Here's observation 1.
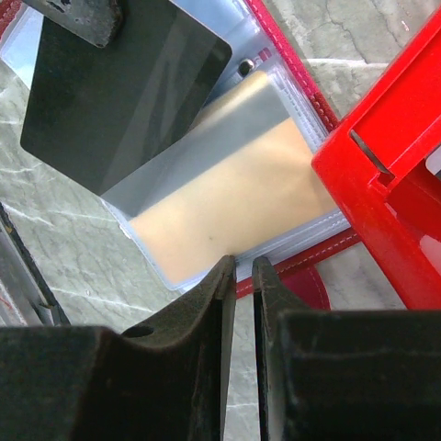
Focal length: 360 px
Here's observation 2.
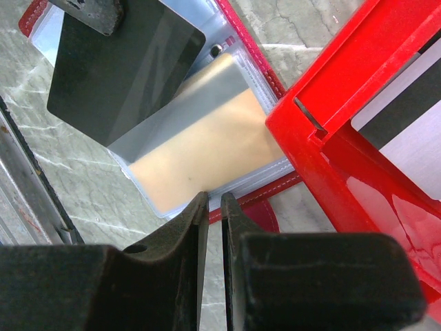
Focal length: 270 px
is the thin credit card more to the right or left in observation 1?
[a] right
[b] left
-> [b] left
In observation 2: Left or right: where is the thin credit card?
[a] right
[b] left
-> [b] left
